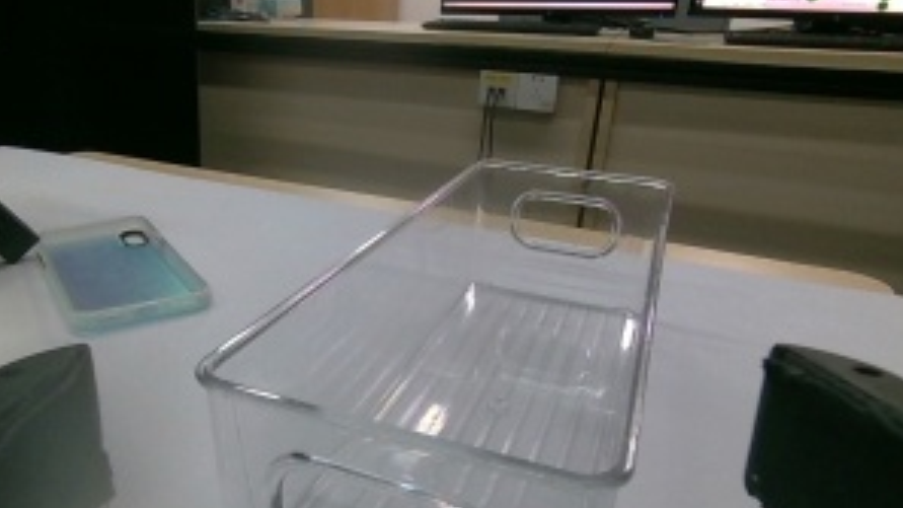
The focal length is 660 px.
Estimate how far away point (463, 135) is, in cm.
155.0
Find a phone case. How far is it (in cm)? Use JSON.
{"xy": [126, 284], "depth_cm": 37.8}
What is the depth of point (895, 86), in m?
0.939
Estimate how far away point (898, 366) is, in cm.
31.1
